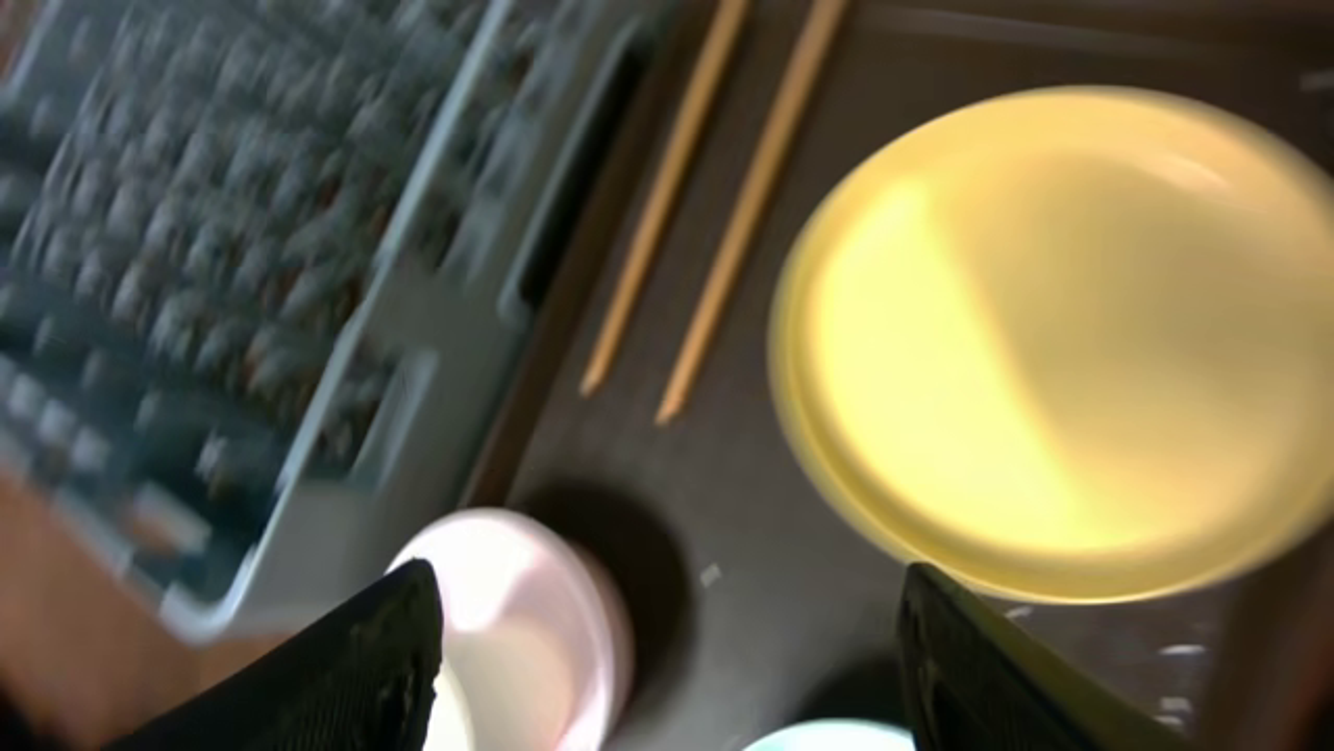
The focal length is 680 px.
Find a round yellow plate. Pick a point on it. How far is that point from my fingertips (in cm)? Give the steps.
Where the fingertips would meet: at (659, 621), depth: about 9.5 cm
Round yellow plate: at (1053, 341), depth: about 24.7 cm
Forward = object depth - fingertip depth = 24.7 - 9.5 = 15.2 cm
Right of the fingertips: about 14.4 cm
Down from the fingertips: about -4.6 cm
Distance = sqrt(forward^2 + right^2 + down^2) = sqrt(15.2^2 + 14.4^2 + (-4.6)^2) = 21.4 cm
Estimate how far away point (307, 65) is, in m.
0.430
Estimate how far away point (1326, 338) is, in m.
0.209
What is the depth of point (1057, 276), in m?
0.249
